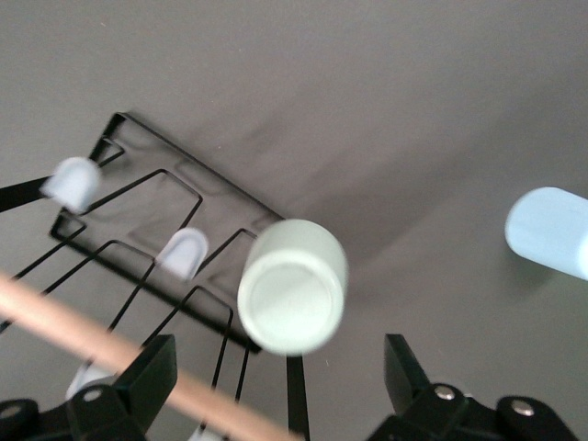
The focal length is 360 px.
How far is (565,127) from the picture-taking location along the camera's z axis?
335 mm

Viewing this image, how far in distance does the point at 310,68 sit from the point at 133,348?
0.25 m

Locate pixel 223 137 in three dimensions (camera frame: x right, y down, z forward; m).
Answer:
(-0.064, -0.075, 0.314)

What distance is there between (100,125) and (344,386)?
1.169 feet

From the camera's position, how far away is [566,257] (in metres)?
0.29

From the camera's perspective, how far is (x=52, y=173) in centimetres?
31.1

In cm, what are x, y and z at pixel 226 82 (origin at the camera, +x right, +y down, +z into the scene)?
(-6.0, -11.9, 30.2)

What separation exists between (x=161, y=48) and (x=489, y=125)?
0.30 m

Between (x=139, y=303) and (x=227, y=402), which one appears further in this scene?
(x=139, y=303)

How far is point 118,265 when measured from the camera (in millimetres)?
335

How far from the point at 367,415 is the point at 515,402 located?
0.35 metres

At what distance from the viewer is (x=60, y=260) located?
1.081 feet

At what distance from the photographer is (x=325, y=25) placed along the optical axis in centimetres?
29.6

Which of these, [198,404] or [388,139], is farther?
[388,139]

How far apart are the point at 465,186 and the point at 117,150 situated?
32.4 cm

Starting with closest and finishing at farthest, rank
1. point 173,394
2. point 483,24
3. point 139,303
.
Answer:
point 173,394, point 483,24, point 139,303

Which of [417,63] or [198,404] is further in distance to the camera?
[417,63]

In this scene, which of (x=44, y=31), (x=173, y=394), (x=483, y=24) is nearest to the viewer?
(x=173, y=394)

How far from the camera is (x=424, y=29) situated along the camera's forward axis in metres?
0.30

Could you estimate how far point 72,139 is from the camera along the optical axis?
30.5 cm

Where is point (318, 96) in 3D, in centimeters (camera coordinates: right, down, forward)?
(1.9, -10.9, 31.1)

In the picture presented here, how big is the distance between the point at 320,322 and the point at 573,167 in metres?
0.32

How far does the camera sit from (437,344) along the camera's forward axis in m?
0.39
